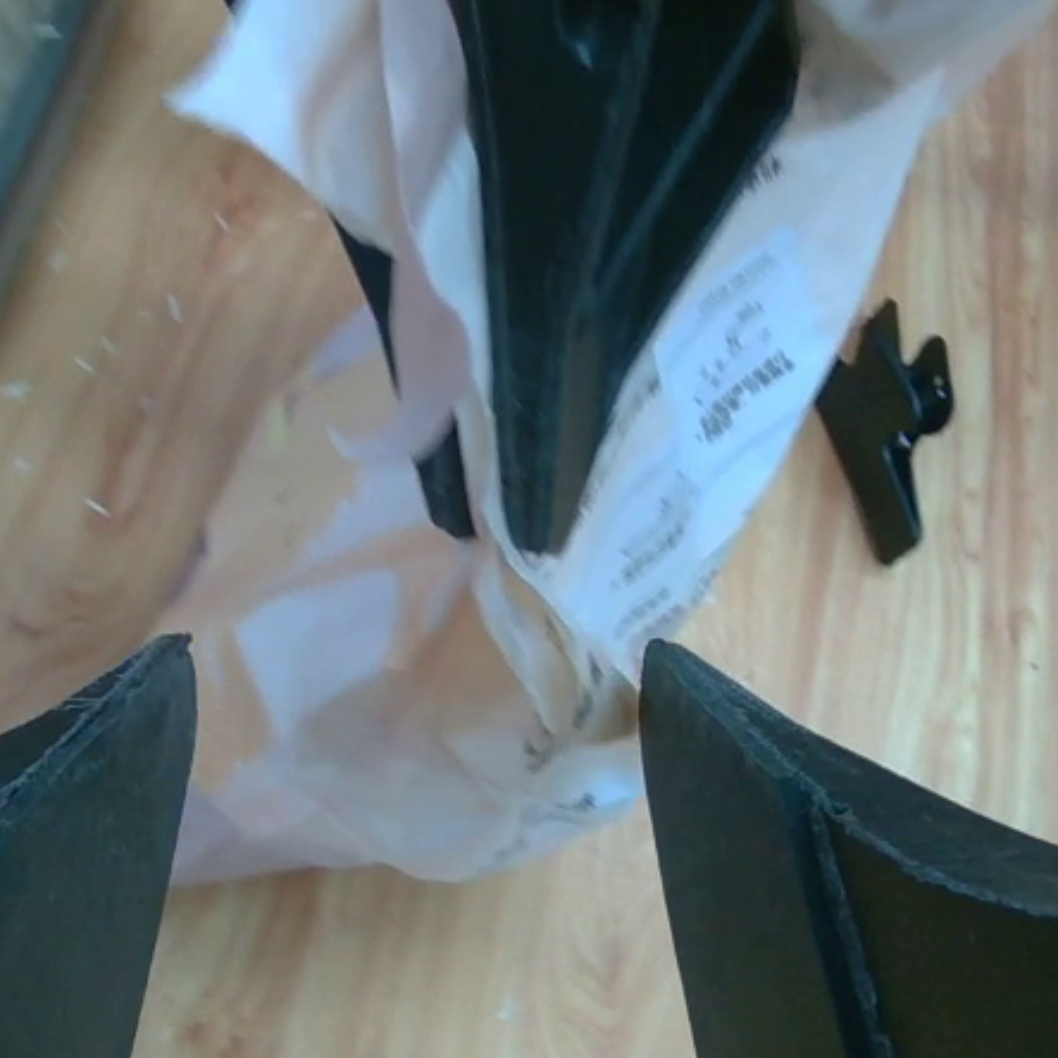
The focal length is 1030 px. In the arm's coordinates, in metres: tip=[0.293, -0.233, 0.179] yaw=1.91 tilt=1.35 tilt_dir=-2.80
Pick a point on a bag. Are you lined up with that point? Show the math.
Bag: pixel (418, 661)
Going straight down, the gripper lands at: (417, 733)
Gap right in the picture ≈ 0.000 m
Gap up in the picture ≈ 0.012 m
Picture right, in the arm's axes = (cos(yaw), sin(yaw)) = (cos(1.91), sin(1.91)) = (-0.333, 0.943)
Picture up, in the arm's axes = (-sin(yaw), cos(yaw)) = (-0.943, -0.333)
Move = gap right × picture right + gap up × picture up = 0.000 × (-0.333, 0.943) + 0.012 × (-0.943, -0.333) = (-0.011, -0.004) m
New position = tip + move = (0.293, -0.233) + (-0.011, -0.004) = (0.282, -0.237) m
Distance to move = √((-0.011)² + (-0.004)²) = 0.012 m
Lined up (within 0.02 m)? 0.012 < 0.02, so yes
